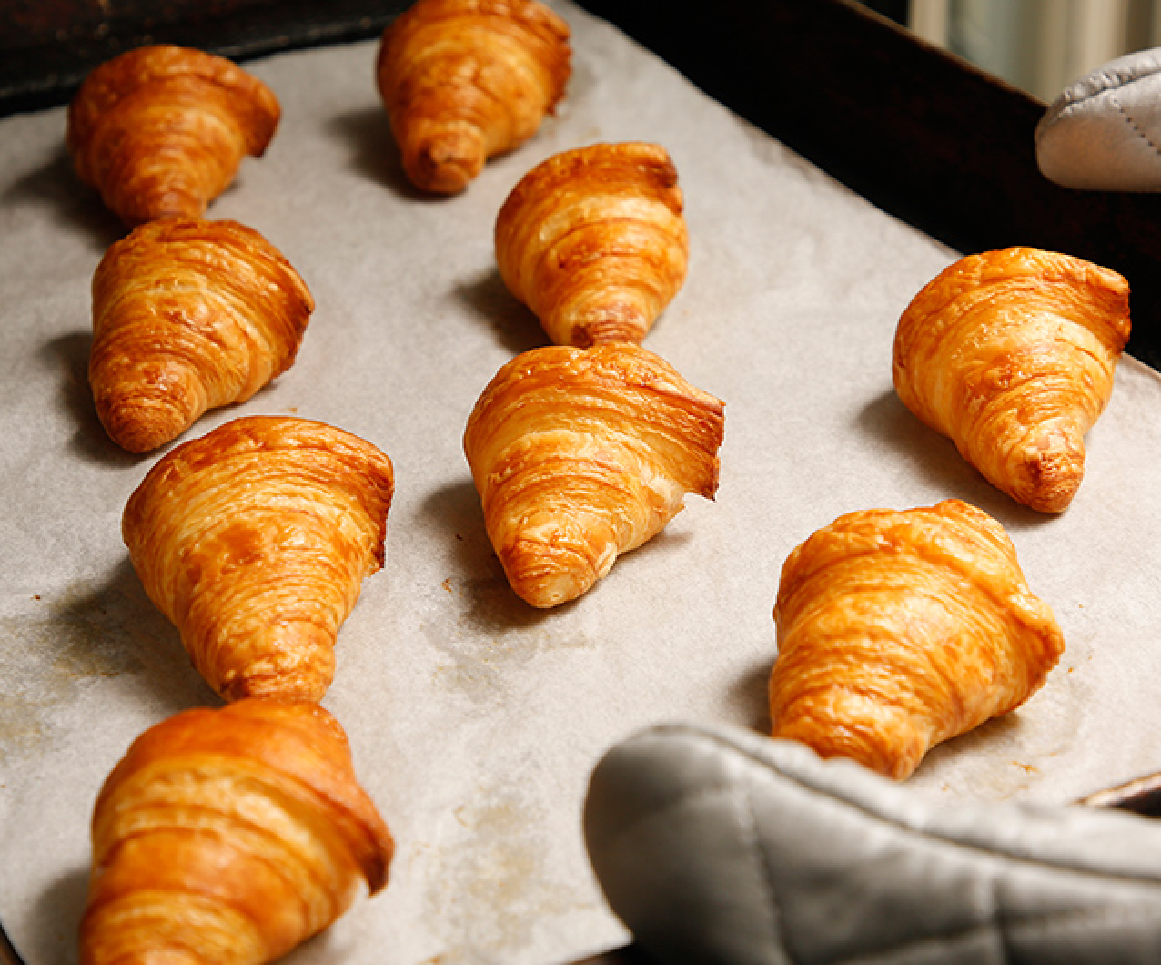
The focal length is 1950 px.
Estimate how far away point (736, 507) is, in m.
0.663
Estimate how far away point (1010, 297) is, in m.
0.659
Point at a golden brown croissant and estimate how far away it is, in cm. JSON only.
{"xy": [230, 838], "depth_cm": 48.9}
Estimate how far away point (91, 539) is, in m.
0.662
